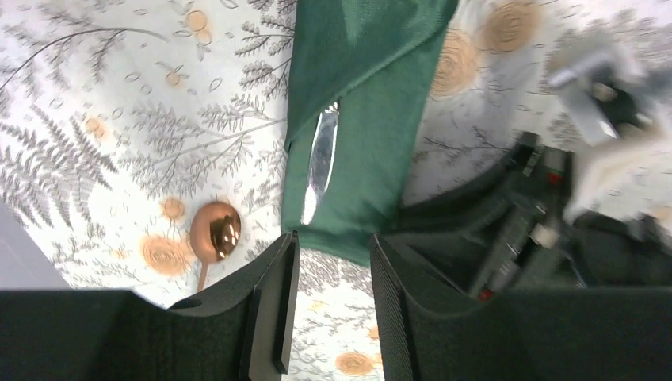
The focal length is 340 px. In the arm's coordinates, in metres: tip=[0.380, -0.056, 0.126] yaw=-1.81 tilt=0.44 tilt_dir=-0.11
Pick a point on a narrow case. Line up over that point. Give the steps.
Narrow case: at (373, 119)
Spot straight below the gripper: (342, 162)
Error right in the image ≈ 0.020 m
Error up in the image ≈ 0.032 m
Image right, in the arm's axes = (cos(yaw), sin(yaw)) = (cos(-1.81), sin(-1.81)) = (-0.237, -0.972)
Image up, in the arm's axes = (-sin(yaw), cos(yaw)) = (0.972, -0.237)
Move = error right · image right + error up · image up = 0.020 · (-0.237, -0.972) + 0.032 · (0.972, -0.237) = (0.026, -0.027) m
Goal = tip + move = (0.380, -0.056) + (0.026, -0.027) = (0.406, -0.083) m
Length of the move = √(0.026² + (-0.027)²) = 0.037 m
Lined up before the move (within 0.02 m)? 0.037 ≥ 0.02, so no
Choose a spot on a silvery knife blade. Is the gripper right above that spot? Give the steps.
Silvery knife blade: at (320, 159)
Spot straight below the gripper: (342, 162)
Error right in the image ≈ -0.015 m
Error up in the image ≈ 0.003 m
Image right, in the arm's axes = (cos(yaw), sin(yaw)) = (cos(-1.81), sin(-1.81)) = (-0.237, -0.972)
Image up, in the arm's axes = (-sin(yaw), cos(yaw)) = (0.972, -0.237)
Move = error right · image right + error up · image up = -0.015 · (-0.237, -0.972) + 0.003 · (0.972, -0.237) = (0.006, 0.014) m
Goal = tip + move = (0.380, -0.056) + (0.006, 0.014) = (0.386, -0.042) m
Length of the move = √(0.006² + 0.014²) = 0.015 m
Lined up (within 0.02 m)? 0.015 < 0.02, so yes
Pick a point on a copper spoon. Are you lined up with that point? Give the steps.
Copper spoon: at (215, 232)
Spot straight below the gripper: (342, 162)
Error right in the image ≈ -0.104 m
Error up in the image ≈ -0.068 m
Image right, in the arm's axes = (cos(yaw), sin(yaw)) = (cos(-1.81), sin(-1.81)) = (-0.237, -0.972)
Image up, in the arm's axes = (-sin(yaw), cos(yaw)) = (0.972, -0.237)
Move = error right · image right + error up · image up = -0.104 · (-0.237, -0.972) + (-0.068) · (0.972, -0.237) = (-0.041, 0.117) m
Goal = tip + move = (0.380, -0.056) + (-0.041, 0.117) = (0.339, 0.061) m
Length of the move = √((-0.041)² + 0.117²) = 0.124 m
Lined up (within 0.02 m)? 0.124 ≥ 0.02, so no
